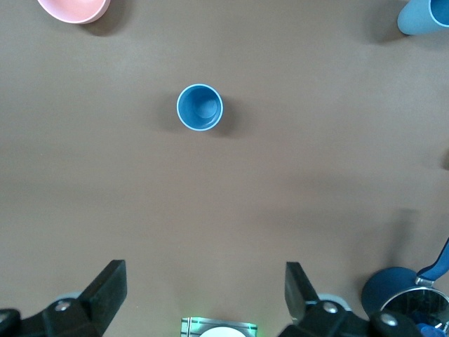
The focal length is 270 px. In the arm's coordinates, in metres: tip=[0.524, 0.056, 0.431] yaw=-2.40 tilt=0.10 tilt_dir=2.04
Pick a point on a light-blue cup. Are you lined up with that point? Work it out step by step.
Light-blue cup: at (200, 103)
Going straight down, the gripper lands at: (224, 153)
Offset right in the picture ≈ -0.049 m
Offset up in the picture ≈ 0.106 m
Picture right, in the arm's axes = (cos(yaw), sin(yaw)) = (cos(-2.40), sin(-2.40)) = (-0.737, -0.675)
Picture up, in the arm's axes = (-sin(yaw), cos(yaw)) = (0.675, -0.737)
Move = offset right × picture right + offset up × picture up = -0.049 × (-0.737, -0.675) + 0.106 × (0.675, -0.737) = (0.108, -0.045) m
New position = tip + move = (0.524, 0.056) + (0.108, -0.045) = (0.632, 0.011) m
Length of the move = √(0.108² + (-0.045)²) = 0.117 m
Lined up (within 0.02 m)? 0.117 ≥ 0.02, so no
